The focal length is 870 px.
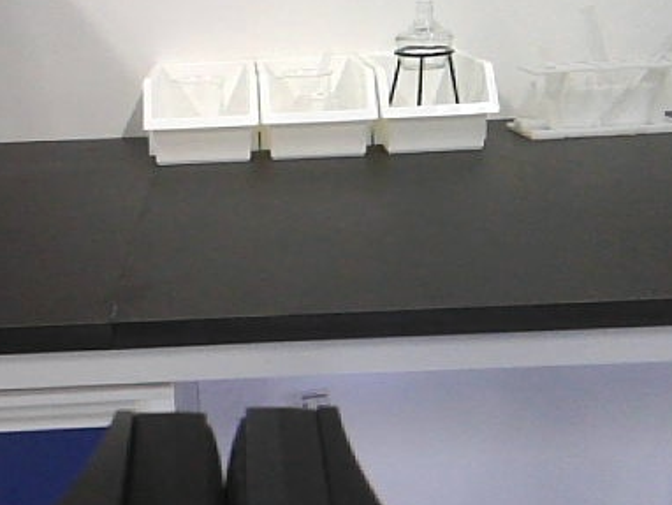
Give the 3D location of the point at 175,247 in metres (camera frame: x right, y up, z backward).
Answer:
(-0.154, 0.005, -0.819)

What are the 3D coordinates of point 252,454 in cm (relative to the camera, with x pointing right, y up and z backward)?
(-1.0, -2.4, -10.2)

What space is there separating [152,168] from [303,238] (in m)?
0.363

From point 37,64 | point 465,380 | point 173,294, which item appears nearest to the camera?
point 173,294

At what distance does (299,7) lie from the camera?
1295 millimetres

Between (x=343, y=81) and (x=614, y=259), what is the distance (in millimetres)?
556

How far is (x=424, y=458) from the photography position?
3.778ft

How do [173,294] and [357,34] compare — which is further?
[357,34]

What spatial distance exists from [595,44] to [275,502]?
135.8cm

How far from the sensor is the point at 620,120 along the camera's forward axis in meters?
1.276

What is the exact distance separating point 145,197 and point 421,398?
431 millimetres

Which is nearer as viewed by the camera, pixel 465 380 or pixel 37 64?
pixel 465 380

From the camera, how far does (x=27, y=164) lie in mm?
1156

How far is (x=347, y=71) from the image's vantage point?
1.260 meters

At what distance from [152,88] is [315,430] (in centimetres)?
108.1

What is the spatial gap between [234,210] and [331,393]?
0.986 feet

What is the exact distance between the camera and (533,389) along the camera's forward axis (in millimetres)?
1136

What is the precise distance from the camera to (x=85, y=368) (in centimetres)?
67.2

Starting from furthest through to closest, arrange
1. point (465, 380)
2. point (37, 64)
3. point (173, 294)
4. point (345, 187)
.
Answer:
point (37, 64) > point (465, 380) > point (345, 187) > point (173, 294)

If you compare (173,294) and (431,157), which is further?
(431,157)

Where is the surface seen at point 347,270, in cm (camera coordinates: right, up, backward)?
(1.0, -1.5, -76.0)

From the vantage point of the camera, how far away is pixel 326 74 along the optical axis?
3.983 ft

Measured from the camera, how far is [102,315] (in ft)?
2.180
